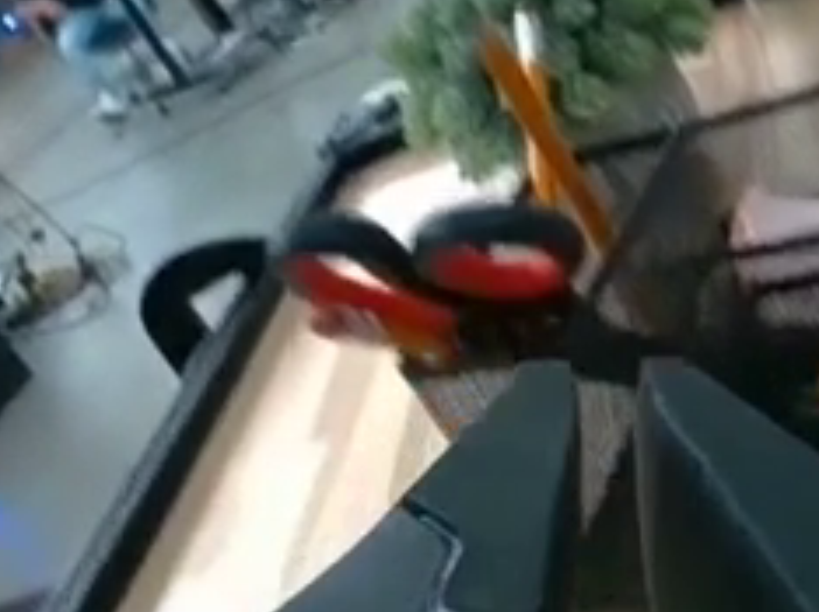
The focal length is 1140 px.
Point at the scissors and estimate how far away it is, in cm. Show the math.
Position in the image: (463, 288)
Edge pixels: (300, 293), (576, 275)
Span in the image = sqrt((576 - 300)^2 + (293 - 275)^2) = 277 px
Actual span: about 6.6 cm
Distance from the camera = focal length * actual span / span in the image = 1140 * 6.6 / 277 = 27.2 cm
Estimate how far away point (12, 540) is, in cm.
287.3
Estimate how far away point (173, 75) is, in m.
5.87
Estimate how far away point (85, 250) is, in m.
4.73
